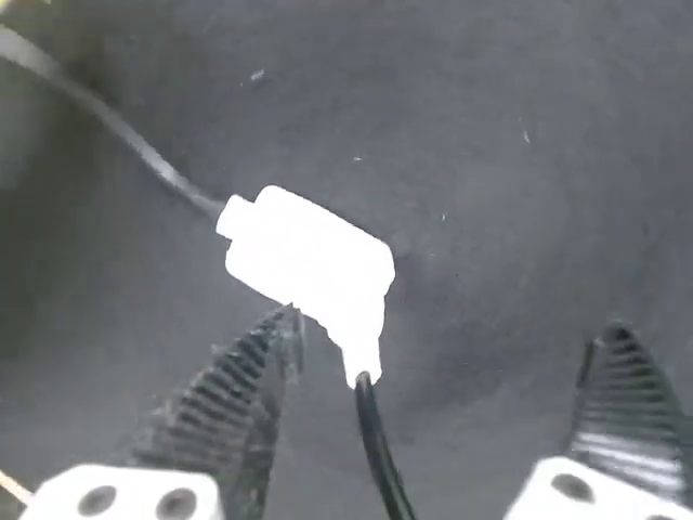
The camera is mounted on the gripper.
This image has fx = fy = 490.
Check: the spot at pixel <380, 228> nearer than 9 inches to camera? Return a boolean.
True

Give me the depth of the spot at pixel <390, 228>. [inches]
6.6 inches

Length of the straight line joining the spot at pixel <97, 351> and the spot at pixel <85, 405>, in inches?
1.1 inches

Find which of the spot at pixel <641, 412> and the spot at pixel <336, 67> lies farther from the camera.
The spot at pixel <336, 67>

